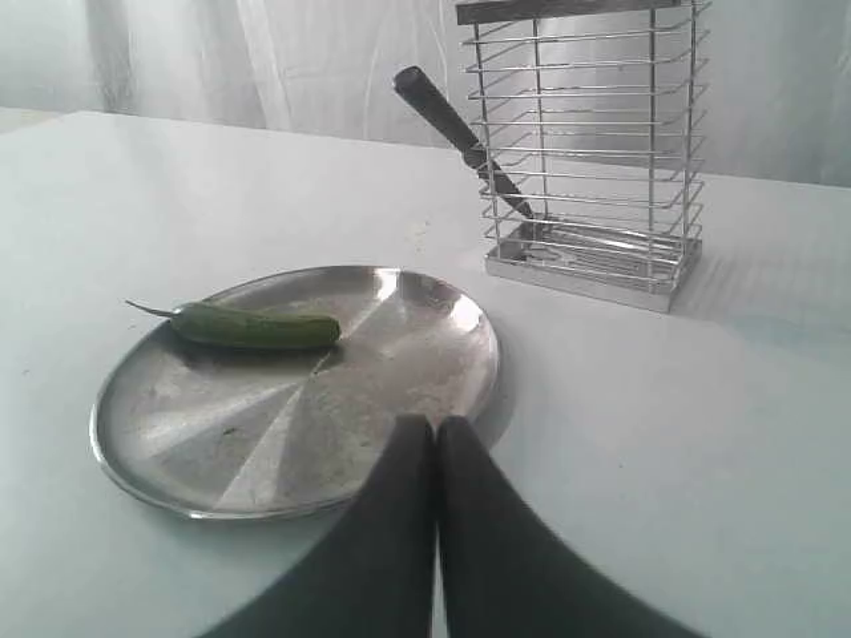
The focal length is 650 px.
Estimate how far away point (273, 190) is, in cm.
81.7
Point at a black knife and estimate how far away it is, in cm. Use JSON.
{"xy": [451, 126], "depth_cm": 49.0}
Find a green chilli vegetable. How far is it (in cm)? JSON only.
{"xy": [254, 328], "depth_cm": 47.8}
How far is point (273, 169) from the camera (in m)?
0.892
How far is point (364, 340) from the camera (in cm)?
48.8
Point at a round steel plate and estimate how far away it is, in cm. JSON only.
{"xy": [372, 386], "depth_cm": 44.0}
